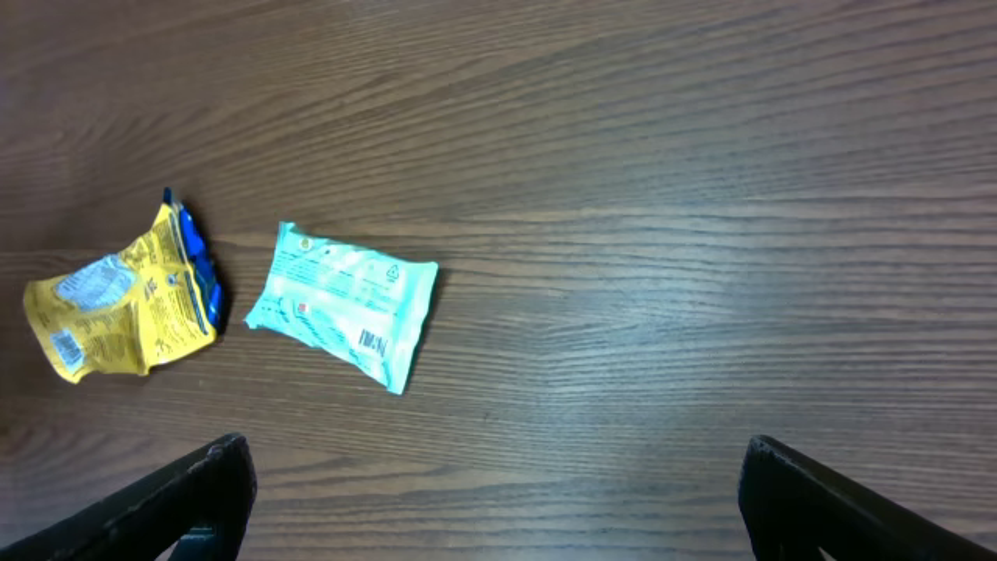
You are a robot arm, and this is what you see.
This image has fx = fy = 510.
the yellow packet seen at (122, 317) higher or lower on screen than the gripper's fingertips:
higher
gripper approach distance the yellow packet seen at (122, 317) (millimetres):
283
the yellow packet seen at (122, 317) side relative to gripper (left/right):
left
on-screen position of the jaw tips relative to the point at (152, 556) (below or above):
above
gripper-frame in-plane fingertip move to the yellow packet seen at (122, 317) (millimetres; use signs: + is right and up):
(-304, -127)
